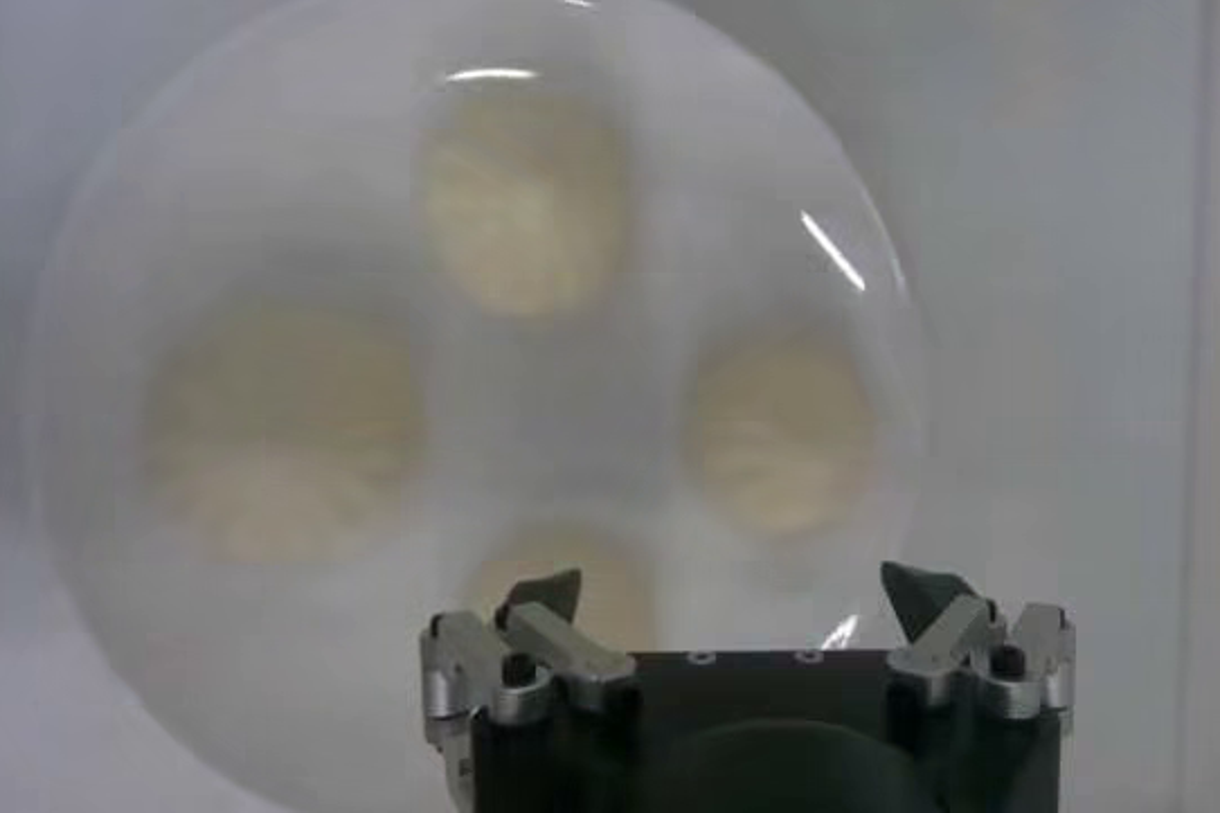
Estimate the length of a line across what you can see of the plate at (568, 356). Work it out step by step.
Actual span ~ 30.6 cm
Edges: (55, 537), (864, 190)
Apparent span = sqrt((864 - 55)**2 + (537 - 190)**2) = 880 px
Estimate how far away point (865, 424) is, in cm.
32.6
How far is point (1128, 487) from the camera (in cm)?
40.0
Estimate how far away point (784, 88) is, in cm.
29.2
